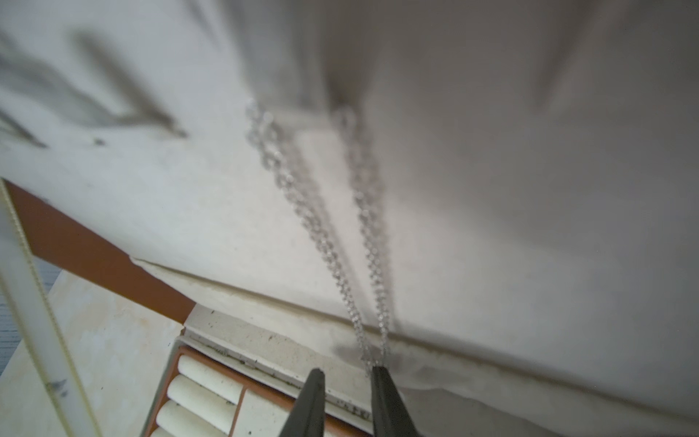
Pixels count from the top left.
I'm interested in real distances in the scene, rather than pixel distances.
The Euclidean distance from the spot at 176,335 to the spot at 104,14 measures 28.7 cm.
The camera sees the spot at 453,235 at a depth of 4.3 cm.
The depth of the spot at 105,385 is 26.4 cm.
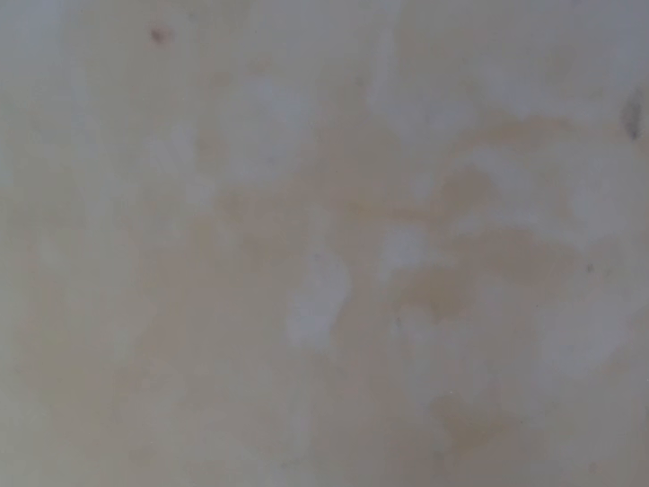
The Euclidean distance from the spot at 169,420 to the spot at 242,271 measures 2.5 cm.
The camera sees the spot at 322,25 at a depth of 8.4 cm.
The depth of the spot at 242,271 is 8.8 cm.
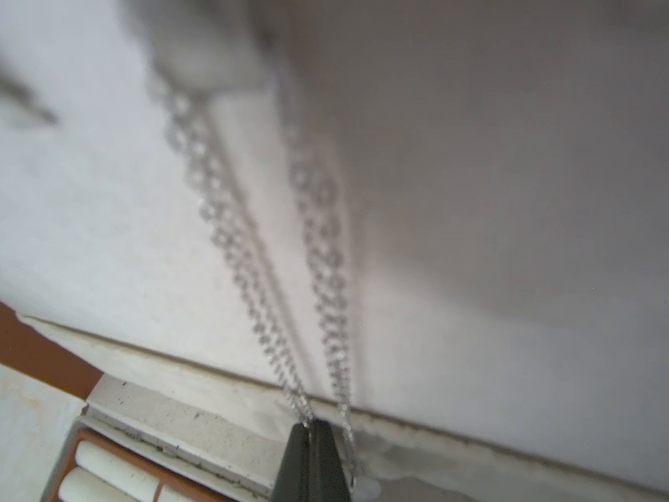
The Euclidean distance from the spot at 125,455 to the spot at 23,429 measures 19.9 cm.
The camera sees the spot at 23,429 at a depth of 20.5 cm.
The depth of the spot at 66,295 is 7.2 cm.
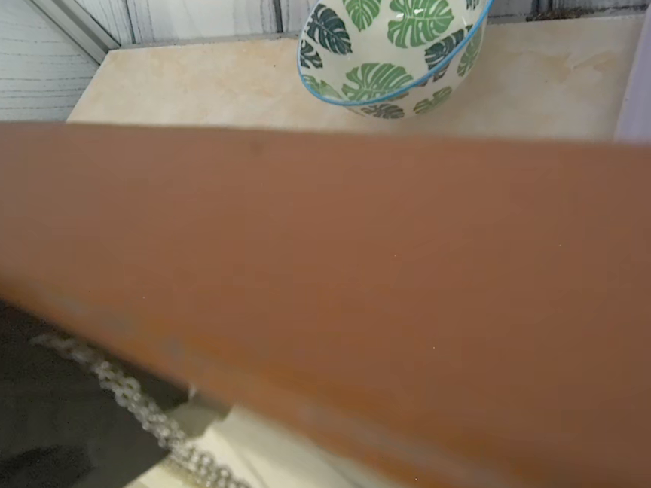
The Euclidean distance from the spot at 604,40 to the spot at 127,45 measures 46.6 cm.
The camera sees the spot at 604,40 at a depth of 27.9 cm.
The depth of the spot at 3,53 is 51.6 cm.
